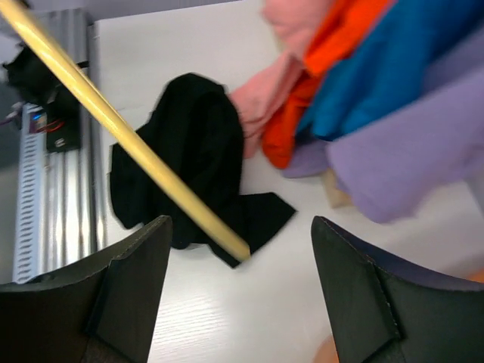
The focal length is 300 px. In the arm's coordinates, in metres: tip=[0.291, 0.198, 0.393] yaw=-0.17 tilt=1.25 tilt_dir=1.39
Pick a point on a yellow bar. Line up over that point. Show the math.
Yellow bar: at (17, 15)
Where the gripper would land: (238, 280)
Error right in the picture ≈ -0.138 m
Error up in the picture ≈ 0.130 m
Picture right, in the arm's axes = (cos(yaw), sin(yaw)) = (cos(-0.17), sin(-0.17)) = (0.986, -0.169)
Picture up, in the arm's axes = (-sin(yaw), cos(yaw)) = (0.169, 0.986)
Move = error right × picture right + error up × picture up = -0.138 × (0.986, -0.169) + 0.130 × (0.169, 0.986) = (-0.114, 0.152) m
Target = tip + move = (0.291, 0.198) + (-0.114, 0.152) = (0.177, 0.350) m
Distance to move = √((-0.114)² + 0.152²) = 0.190 m
Already lined up (within 0.02 m)? 0.190 ≥ 0.02, so no
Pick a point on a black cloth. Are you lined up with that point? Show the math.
Black cloth: at (192, 130)
Where the gripper would land: (238, 280)
Error right in the picture ≈ -0.074 m
Error up in the picture ≈ 0.227 m
Picture right, in the arm's axes = (cos(yaw), sin(yaw)) = (cos(-0.17), sin(-0.17)) = (0.986, -0.169)
Picture up, in the arm's axes = (-sin(yaw), cos(yaw)) = (0.169, 0.986)
Move = error right × picture right + error up × picture up = -0.074 × (0.986, -0.169) + 0.227 × (0.169, 0.986) = (-0.035, 0.236) m
Target = tip + move = (0.291, 0.198) + (-0.035, 0.236) = (0.256, 0.434) m
Distance to move = √((-0.035)² + 0.236²) = 0.239 m
Lined up (within 0.02 m)? 0.239 ≥ 0.02, so no
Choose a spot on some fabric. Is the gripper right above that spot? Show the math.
Fabric: at (350, 19)
Where the gripper would land: (238, 280)
Error right in the picture ≈ 0.093 m
Error up in the picture ≈ 0.181 m
Picture right, in the arm's axes = (cos(yaw), sin(yaw)) = (cos(-0.17), sin(-0.17)) = (0.986, -0.169)
Picture up, in the arm's axes = (-sin(yaw), cos(yaw)) = (0.169, 0.986)
Move = error right × picture right + error up × picture up = 0.093 × (0.986, -0.169) + 0.181 × (0.169, 0.986) = (0.122, 0.163) m
Target = tip + move = (0.291, 0.198) + (0.122, 0.163) = (0.413, 0.361) m
Distance to move = √(0.122² + 0.163²) = 0.204 m
Lined up (within 0.02 m)? 0.204 ≥ 0.02, so no
